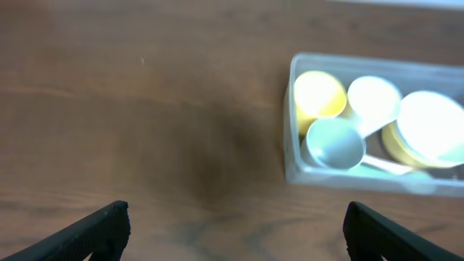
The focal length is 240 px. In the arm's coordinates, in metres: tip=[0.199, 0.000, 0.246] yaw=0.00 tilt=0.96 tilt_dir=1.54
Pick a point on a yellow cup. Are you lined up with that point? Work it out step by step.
Yellow cup: at (320, 93)
Going straight down, the gripper lands at: (221, 246)
Error right in the picture ≈ 0.139 m
Error up in the picture ≈ 0.205 m
Picture right, in the arm's axes = (cos(yaw), sin(yaw)) = (cos(0.00), sin(0.00)) = (1.000, 0.000)
Picture up, in the arm's axes = (-sin(yaw), cos(yaw)) = (0.000, 1.000)
Move = error right · picture right + error up · picture up = 0.139 · (1.000, 0.000) + 0.205 · (0.000, 1.000) = (0.139, 0.205) m
Target = tip + move = (0.199, 0.000) + (0.139, 0.205) = (0.338, 0.205) m
Length of the move = √(0.139² + 0.205²) = 0.248 m
Lined up (within 0.02 m)? 0.248 ≥ 0.02, so no
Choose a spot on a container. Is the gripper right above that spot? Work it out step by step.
Container: at (415, 76)
Going straight down, the gripper lands at: (221, 246)
Error right in the picture ≈ 0.297 m
Error up in the picture ≈ 0.241 m
Picture right, in the arm's axes = (cos(yaw), sin(yaw)) = (cos(0.00), sin(0.00)) = (1.000, 0.000)
Picture up, in the arm's axes = (-sin(yaw), cos(yaw)) = (0.000, 1.000)
Move = error right · picture right + error up · picture up = 0.297 · (1.000, 0.000) + 0.241 · (0.000, 1.000) = (0.297, 0.241) m
Target = tip + move = (0.199, 0.000) + (0.297, 0.241) = (0.496, 0.241) m
Length of the move = √(0.297² + 0.241²) = 0.382 m
Lined up (within 0.02 m)? 0.382 ≥ 0.02, so no
